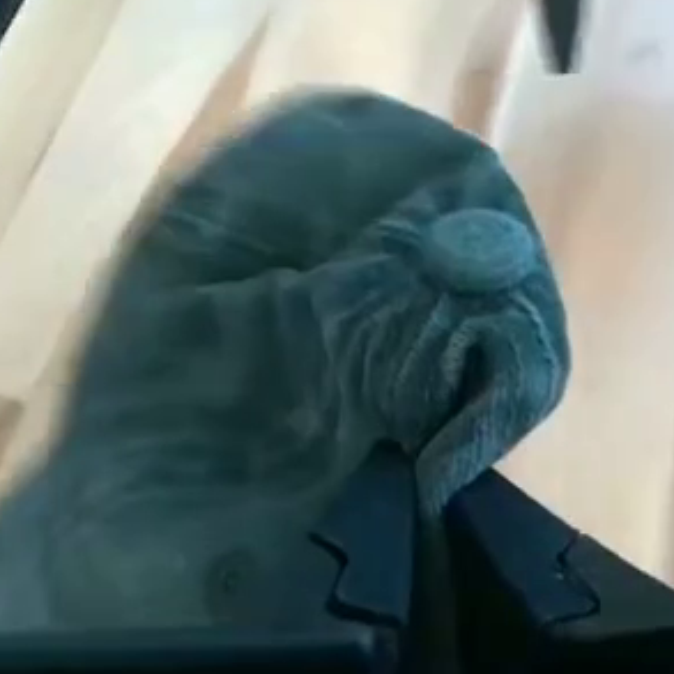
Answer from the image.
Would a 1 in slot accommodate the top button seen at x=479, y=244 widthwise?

yep

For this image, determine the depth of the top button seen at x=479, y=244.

I'd estimate 10.9 cm.

